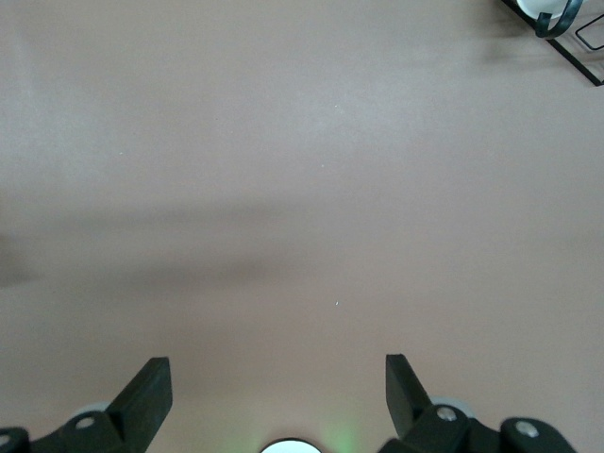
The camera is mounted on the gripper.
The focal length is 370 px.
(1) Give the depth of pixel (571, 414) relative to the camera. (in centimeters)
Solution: 70.9 centimeters
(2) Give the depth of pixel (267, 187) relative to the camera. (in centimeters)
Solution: 60.7 centimeters
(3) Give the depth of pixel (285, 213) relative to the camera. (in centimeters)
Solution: 61.8 centimeters
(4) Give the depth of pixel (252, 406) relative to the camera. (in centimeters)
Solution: 69.8 centimeters
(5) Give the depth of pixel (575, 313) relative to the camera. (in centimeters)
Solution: 66.3 centimeters
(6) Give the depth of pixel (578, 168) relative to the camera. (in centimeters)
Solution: 60.6 centimeters
